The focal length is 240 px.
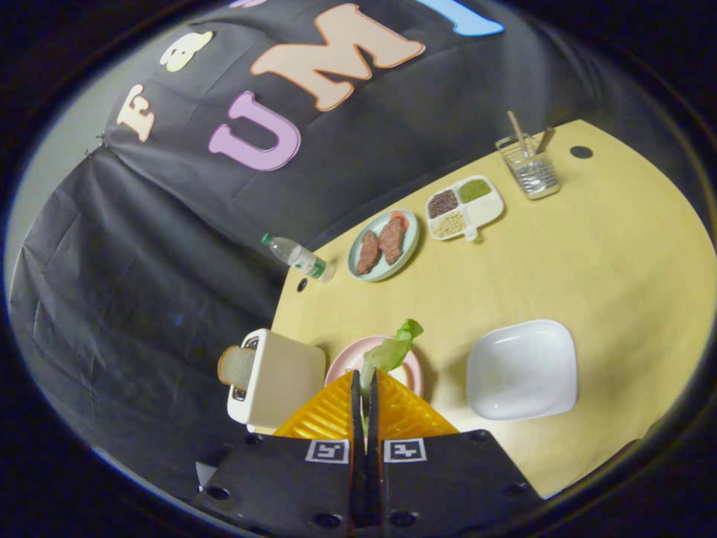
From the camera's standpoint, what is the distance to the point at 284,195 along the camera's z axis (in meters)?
0.82

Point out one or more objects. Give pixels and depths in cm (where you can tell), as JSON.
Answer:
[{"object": "yellow table", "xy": [594, 254]}, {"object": "white toaster", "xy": [277, 377], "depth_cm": 37.5}, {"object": "leafy greens", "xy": [393, 349]}, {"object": "empty white square tray", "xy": [521, 368], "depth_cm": 22.8}, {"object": "wire utensil holder", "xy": [531, 168]}, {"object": "pink plate", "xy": [342, 362], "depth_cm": 43.1}]

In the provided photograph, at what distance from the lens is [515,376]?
227 millimetres

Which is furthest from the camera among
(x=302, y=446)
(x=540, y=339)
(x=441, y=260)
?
(x=441, y=260)

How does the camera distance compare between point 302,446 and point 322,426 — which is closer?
point 302,446

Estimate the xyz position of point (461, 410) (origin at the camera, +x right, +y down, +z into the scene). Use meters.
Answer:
(0.136, 0.215, 0.253)

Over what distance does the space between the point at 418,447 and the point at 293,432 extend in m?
0.05

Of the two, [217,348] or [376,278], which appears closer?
[376,278]

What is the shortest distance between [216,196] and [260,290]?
0.49m

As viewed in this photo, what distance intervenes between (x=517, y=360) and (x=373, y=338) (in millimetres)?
244

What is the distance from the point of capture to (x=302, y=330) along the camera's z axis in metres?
0.64

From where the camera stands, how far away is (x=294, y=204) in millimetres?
856

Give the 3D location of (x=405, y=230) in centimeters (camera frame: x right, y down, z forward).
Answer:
(10.8, -10.4, 56.0)

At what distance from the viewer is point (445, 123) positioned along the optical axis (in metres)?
0.54

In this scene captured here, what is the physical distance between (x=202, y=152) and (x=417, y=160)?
0.76m

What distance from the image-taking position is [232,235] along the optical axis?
37.96 inches

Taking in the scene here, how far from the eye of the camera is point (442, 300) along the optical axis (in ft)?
1.28

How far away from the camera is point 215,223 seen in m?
0.92
